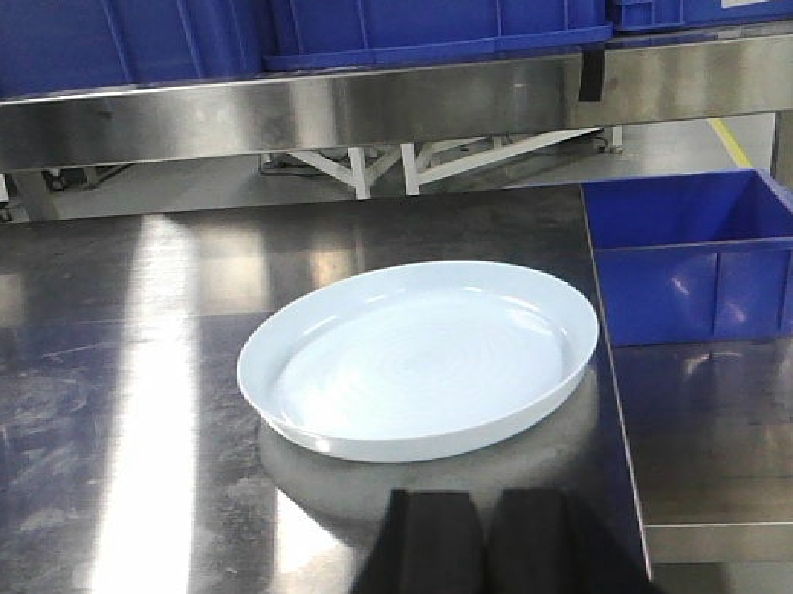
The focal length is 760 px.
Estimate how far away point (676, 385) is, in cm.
108.4
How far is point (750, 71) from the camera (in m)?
0.57
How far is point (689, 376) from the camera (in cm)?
109.9
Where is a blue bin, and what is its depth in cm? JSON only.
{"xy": [703, 255], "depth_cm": 110.5}
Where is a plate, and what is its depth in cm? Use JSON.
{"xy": [431, 359], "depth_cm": 40.0}
